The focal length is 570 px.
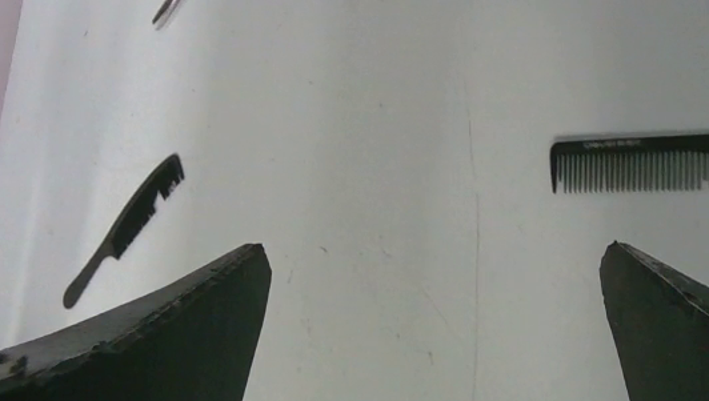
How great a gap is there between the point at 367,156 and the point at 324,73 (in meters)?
0.080

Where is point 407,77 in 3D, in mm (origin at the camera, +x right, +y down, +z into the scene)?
(36, -82, 382)

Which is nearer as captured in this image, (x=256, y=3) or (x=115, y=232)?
(x=256, y=3)

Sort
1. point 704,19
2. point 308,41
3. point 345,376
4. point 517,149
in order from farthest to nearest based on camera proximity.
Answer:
point 308,41, point 345,376, point 517,149, point 704,19

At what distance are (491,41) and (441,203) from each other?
104mm

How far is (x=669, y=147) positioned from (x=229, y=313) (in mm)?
239

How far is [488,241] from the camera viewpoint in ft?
1.075

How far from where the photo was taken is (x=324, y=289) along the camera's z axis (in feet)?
1.315

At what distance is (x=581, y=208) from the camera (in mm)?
295

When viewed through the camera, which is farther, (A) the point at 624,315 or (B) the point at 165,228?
(B) the point at 165,228

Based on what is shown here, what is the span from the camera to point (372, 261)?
0.379 m

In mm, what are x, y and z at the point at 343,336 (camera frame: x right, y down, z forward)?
(-6, 90, 385)

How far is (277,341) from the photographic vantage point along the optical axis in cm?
42.2

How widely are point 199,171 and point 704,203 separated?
15.29 inches

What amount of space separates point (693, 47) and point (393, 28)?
0.196 meters

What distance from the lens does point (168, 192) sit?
0.529 meters

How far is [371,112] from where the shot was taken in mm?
397

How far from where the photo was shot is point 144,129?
0.567m

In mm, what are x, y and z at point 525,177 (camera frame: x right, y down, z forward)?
(98, -13, 318)

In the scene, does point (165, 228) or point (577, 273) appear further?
point (165, 228)

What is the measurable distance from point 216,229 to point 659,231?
1.103 ft

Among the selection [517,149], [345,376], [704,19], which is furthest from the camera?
[345,376]

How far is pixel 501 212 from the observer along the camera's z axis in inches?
12.80
